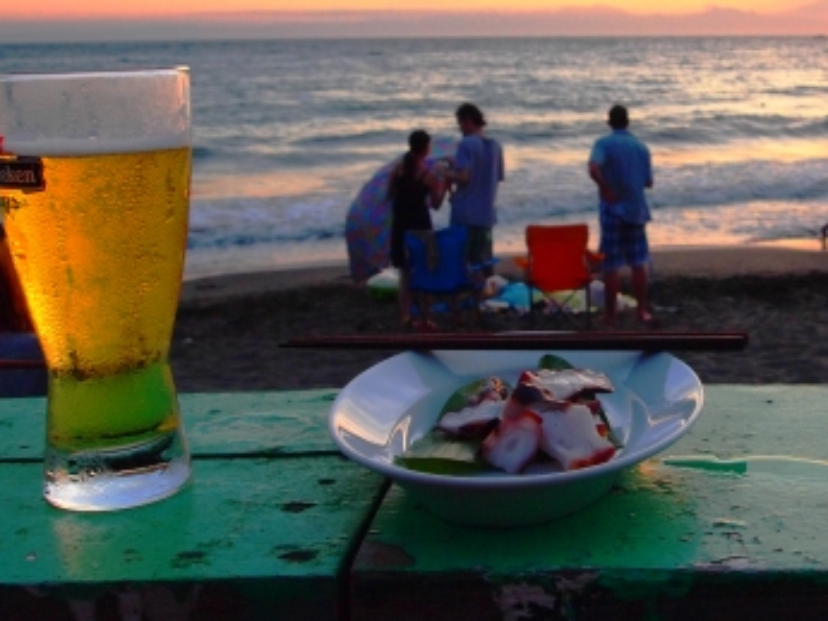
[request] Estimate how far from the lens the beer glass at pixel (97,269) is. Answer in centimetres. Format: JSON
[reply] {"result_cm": 62.4}
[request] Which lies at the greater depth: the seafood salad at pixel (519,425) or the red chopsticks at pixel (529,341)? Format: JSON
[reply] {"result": "red chopsticks"}
